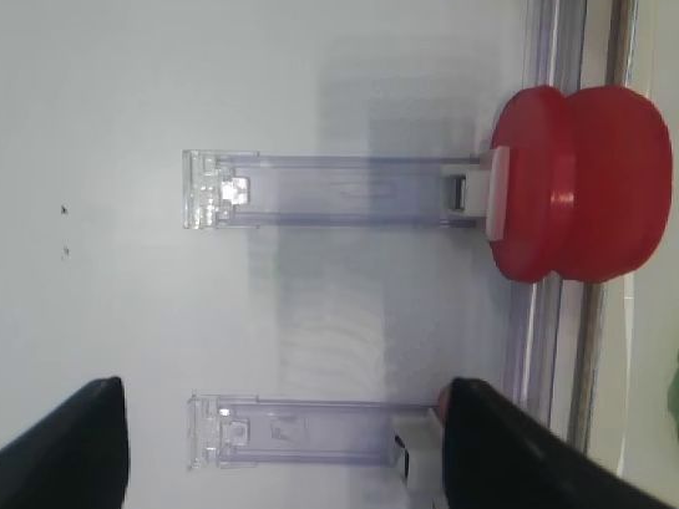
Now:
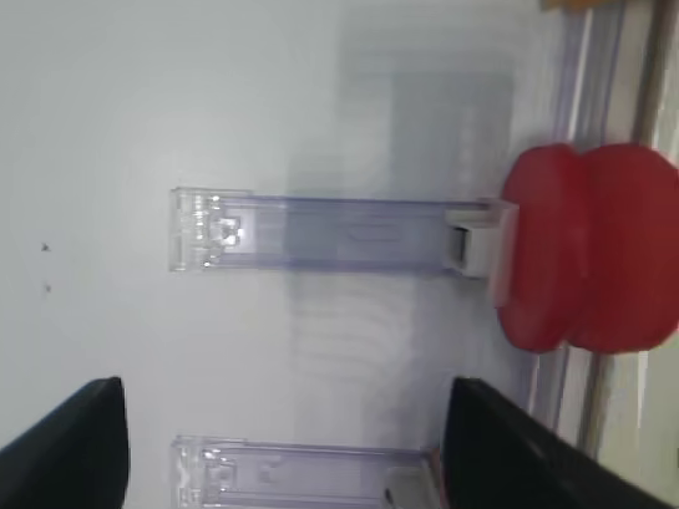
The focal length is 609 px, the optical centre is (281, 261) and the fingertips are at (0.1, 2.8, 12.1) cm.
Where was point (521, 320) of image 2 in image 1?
[515, 254]
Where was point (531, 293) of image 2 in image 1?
[523, 227]
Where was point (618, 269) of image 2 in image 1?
[604, 196]
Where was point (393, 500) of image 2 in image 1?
[403, 444]
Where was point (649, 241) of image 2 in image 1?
[632, 167]
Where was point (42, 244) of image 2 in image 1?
[60, 206]
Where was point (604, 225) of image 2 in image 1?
[590, 156]
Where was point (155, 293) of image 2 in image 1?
[169, 252]
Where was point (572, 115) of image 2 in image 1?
[551, 72]
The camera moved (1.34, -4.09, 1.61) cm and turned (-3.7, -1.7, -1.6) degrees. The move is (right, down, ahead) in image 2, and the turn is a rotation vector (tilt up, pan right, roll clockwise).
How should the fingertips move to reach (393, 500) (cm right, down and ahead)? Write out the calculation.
Match in image 1: (403, 444)
Lens distortion: small
With the camera's turn undone = (403, 444) rotated by (3.7, 1.7, 1.6) degrees = (415, 406)
Disparity in y = 406 - 500 = -94 px
Pixels from centre = 406 - 261 = 145 px
Depth = (focal length * move down - pixels from centre * move ahead) / disparity = (609 * (-4.09) - 145 * 1.61) / (-94) = (-2490.81 - 233.45) / (-94) = -2724.26 / (-94) = 29.0 cm
Right of the camera = (x - centre x) * depth / focal length = (393 - 281) * 29.0 / 609 = 5.3 cm
Down from the camera = (y - centre y) * depth / focal length = (500 - 261) * 29.0 / 609 = 11.4 cm
From the fingertips = (right, down, depth) - fingertips = (5.3, 11.4, 29.0) - (0.1, 2.8, 12.1) = (5.2, 8.6, 16.9) cm
Would closing now pinch that exact spot? no
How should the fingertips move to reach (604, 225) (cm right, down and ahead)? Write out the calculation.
Match in image 1: (590, 156)
Lens distortion: small
With the camera's turn undone = (590, 156) rotated by (3.7, 1.7, 1.6) degrees = (621, 122)
Disparity in y = 122 - 225 = -103 px
Pixels from centre = 122 - 261 = -139 px
Depth = (focal length * move down - pixels from centre * move ahead) / disparity = (609 * (-4.09) - (-139) * 1.61) / (-103) = (-2490.81 - (-223.79)) / (-103) = -2267.02 / (-103) = 22.0 cm
Right of the camera ~ 11.5 cm
Down from the camera ~ -1.3 cm
From the fingertips = (right, down, depth) - fingertips = (11.5, -1.3, 22.0) - (0.1, 2.8, 12.1) = (11.4, -4.1, 9.9) cm
Would closing now pinch that exact spot? no
